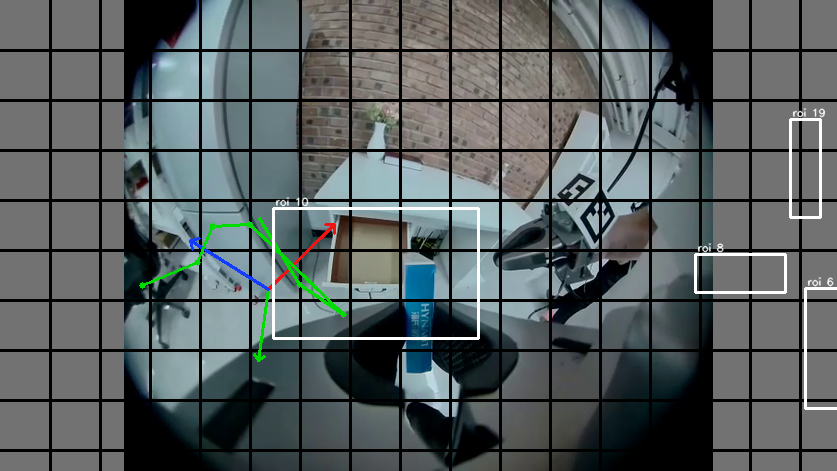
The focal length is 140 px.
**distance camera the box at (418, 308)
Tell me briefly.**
Roughly 106mm from the viewpoint.

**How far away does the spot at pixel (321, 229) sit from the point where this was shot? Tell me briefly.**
1140mm from the camera.

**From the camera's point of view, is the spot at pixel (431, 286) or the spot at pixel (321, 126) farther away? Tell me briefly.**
The spot at pixel (321, 126).

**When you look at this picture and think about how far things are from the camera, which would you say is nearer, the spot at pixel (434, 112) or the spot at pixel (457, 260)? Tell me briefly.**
The spot at pixel (434, 112) is closest.

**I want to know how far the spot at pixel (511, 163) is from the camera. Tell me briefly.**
Estimated at 1099mm.

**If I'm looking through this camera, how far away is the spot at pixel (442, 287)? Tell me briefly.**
The spot at pixel (442, 287) sits about 1213mm away.

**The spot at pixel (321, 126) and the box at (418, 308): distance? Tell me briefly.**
Close to 1115mm.

